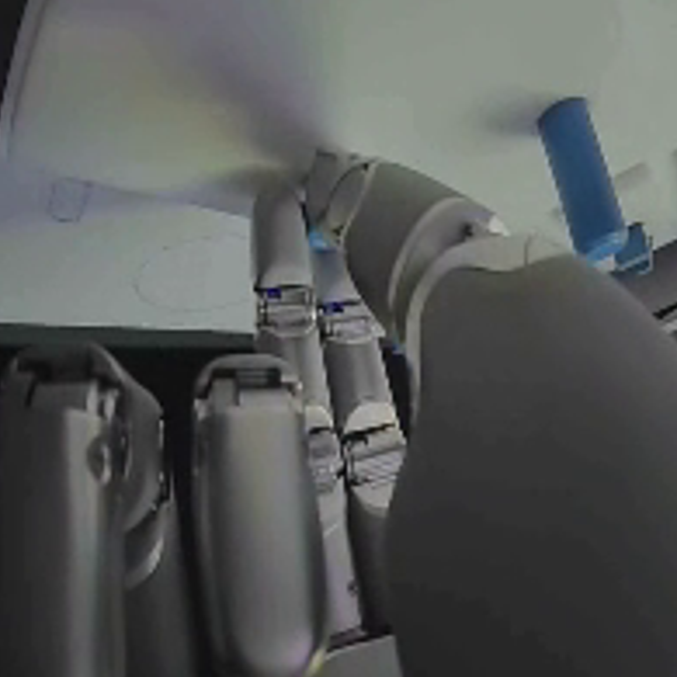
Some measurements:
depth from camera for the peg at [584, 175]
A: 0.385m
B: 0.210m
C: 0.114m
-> C
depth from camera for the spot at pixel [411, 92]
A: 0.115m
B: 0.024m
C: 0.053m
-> A
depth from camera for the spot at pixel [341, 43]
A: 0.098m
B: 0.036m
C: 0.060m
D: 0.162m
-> A
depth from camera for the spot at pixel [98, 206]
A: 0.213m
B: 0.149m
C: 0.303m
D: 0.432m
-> B
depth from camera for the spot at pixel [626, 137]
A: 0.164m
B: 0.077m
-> A
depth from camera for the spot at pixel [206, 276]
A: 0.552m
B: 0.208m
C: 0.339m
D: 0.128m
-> B
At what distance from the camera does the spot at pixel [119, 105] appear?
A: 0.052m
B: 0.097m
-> B
